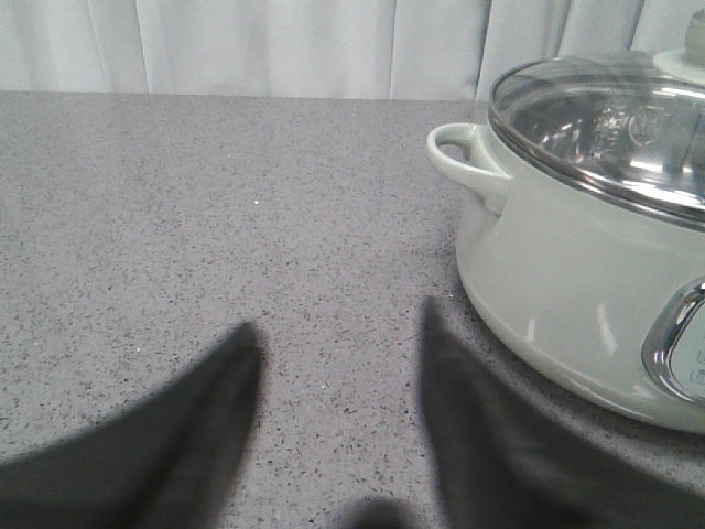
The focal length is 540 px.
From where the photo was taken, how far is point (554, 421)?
3.41 inches

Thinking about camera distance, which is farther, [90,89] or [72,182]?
[90,89]

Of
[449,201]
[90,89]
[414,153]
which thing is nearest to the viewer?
[449,201]

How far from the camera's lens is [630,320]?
0.254 meters

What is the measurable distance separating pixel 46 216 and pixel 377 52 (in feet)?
1.419

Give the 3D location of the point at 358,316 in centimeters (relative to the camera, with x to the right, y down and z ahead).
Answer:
(0.4, 5.3, 37.0)

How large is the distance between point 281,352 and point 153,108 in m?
0.463

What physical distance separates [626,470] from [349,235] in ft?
1.265

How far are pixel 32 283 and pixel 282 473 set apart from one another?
0.802ft

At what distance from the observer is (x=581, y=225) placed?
0.254m

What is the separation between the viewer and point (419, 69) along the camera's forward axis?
71.0cm

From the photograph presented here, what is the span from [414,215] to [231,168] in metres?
0.199

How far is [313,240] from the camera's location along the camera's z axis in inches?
17.56

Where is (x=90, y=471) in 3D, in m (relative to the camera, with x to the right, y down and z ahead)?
(-0.031, 0.028, 0.065)

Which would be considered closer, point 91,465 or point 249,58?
point 91,465

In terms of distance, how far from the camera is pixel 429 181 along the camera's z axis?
0.540m

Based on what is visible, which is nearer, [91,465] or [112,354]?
[91,465]

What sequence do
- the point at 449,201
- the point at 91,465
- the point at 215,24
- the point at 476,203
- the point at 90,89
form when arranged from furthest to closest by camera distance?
the point at 90,89 → the point at 215,24 → the point at 449,201 → the point at 476,203 → the point at 91,465

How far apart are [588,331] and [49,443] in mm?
278

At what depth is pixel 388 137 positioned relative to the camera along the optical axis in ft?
2.059

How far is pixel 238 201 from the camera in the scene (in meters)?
0.498

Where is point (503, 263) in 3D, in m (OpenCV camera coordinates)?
(0.084, 0.013, 0.302)

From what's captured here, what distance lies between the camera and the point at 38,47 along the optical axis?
2.245 ft
